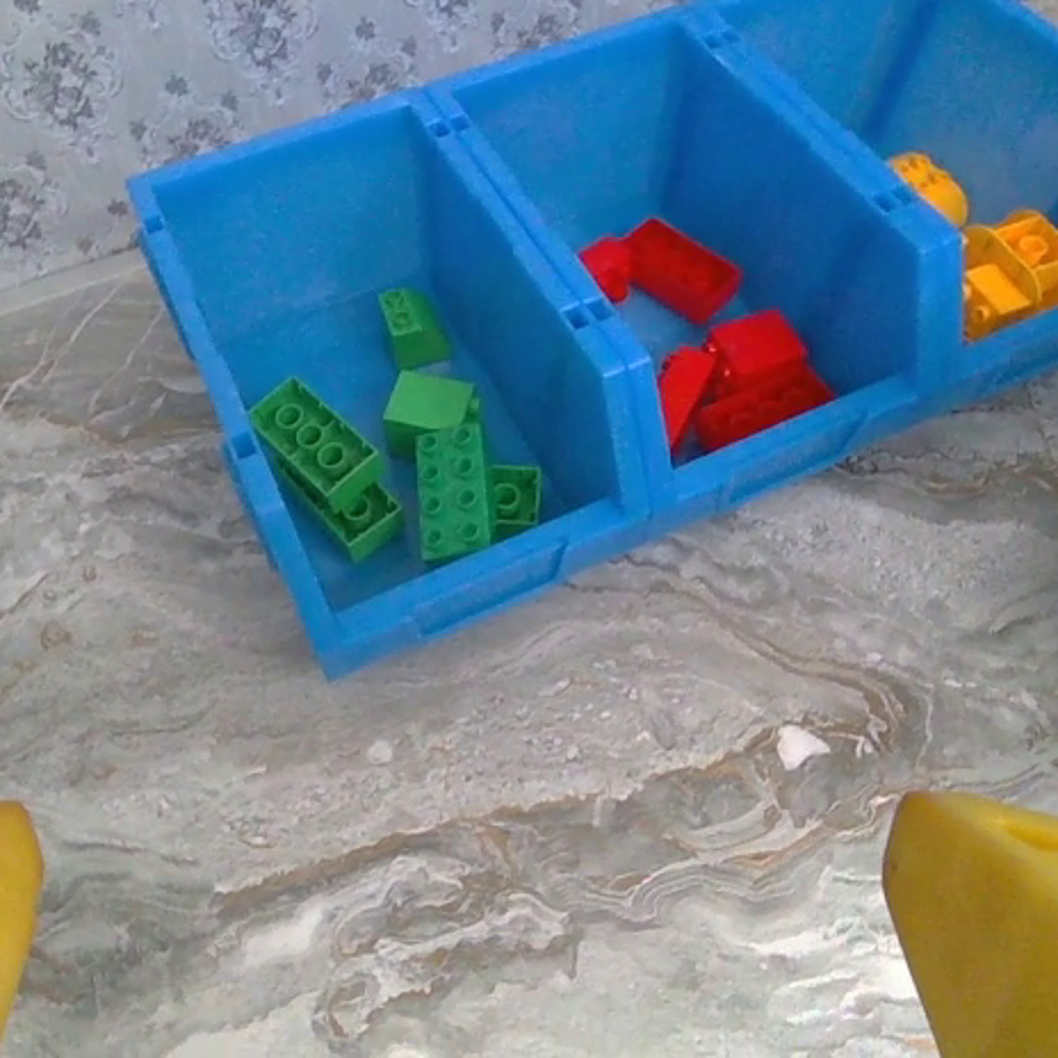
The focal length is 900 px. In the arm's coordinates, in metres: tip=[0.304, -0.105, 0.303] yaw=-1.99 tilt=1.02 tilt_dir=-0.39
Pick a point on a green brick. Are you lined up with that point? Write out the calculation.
Green brick: pixel (320, 448)
Spot straight below the gripper: (491, 1022)
Offset right in the picture ≈ -0.073 m
Offset up in the picture ≈ 0.229 m
Picture right, in the arm's axes = (cos(yaw), sin(yaw)) = (cos(-1.99), sin(-1.99)) = (-0.407, -0.913)
Picture up, in the arm's axes = (-sin(yaw), cos(yaw)) = (0.913, -0.407)
Move = offset right × picture right + offset up × picture up = -0.073 × (-0.407, -0.913) + 0.229 × (0.913, -0.407) = (0.239, -0.027) m
Target = tip + move = (0.304, -0.105) + (0.239, -0.027) = (0.543, -0.132) m
Length of the move = √(0.239² + (-0.027)²) = 0.241 m
Lined up (within 0.02 m)? 0.241 ≥ 0.02, so no
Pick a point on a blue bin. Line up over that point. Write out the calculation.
Blue bin: pixel (739, 117)
Spot straight below the gripper: (491, 1022)
Offset right in the picture ≈ 0.136 m
Offset up in the picture ≈ 0.388 m
Picture right, in the arm's axes = (cos(yaw), sin(yaw)) = (cos(-1.99), sin(-1.99)) = (-0.407, -0.913)
Picture up, in the arm's axes = (-sin(yaw), cos(yaw)) = (0.913, -0.407)
Move = offset right × picture right + offset up × picture up = 0.136 × (-0.407, -0.913) + 0.388 × (0.913, -0.407) = (0.299, -0.282) m
Target = tip + move = (0.304, -0.105) + (0.299, -0.282) = (0.603, -0.387) m
Length of the move = √(0.299² + (-0.282)²) = 0.411 m
Lined up before moving (within 0.02 m)? 0.411 ≥ 0.02, so no
